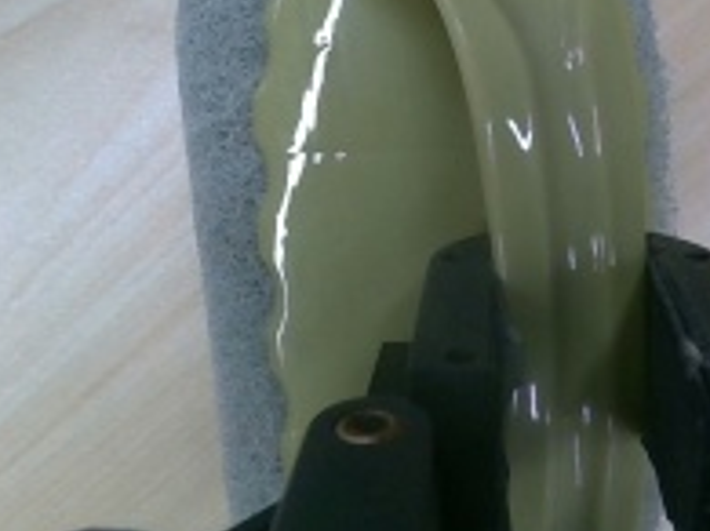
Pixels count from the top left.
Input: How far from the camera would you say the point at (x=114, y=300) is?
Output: Approx. 19.5 cm
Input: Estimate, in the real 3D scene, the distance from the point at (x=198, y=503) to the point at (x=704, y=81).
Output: Approx. 16.6 cm
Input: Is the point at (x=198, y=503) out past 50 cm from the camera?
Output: No
